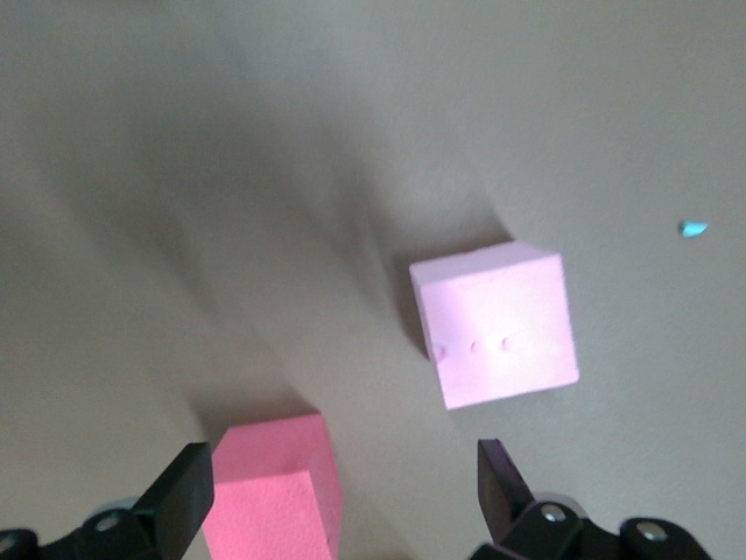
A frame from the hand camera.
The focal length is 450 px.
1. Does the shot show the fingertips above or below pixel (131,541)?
above
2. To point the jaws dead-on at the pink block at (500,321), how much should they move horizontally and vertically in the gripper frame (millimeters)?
right: 66 millimeters, up: 38 millimeters
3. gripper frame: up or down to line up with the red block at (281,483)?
down
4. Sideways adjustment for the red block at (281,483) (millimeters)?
left: 34 millimeters
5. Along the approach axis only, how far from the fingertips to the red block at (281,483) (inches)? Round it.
2 inches
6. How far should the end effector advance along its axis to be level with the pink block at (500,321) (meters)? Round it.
0.04 meters
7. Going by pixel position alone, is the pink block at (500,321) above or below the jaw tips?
above
